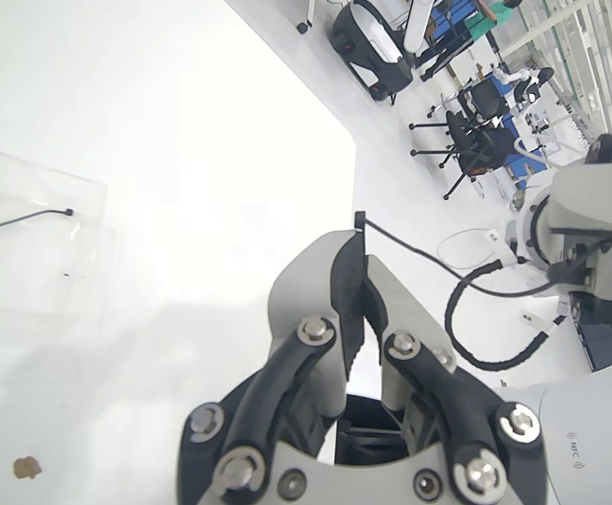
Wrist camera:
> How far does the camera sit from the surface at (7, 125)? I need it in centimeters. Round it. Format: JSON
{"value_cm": 25}
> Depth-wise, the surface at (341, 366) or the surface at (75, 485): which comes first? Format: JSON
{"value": "surface at (341, 366)"}
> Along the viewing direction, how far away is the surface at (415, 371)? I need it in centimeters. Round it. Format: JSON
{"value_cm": 8}
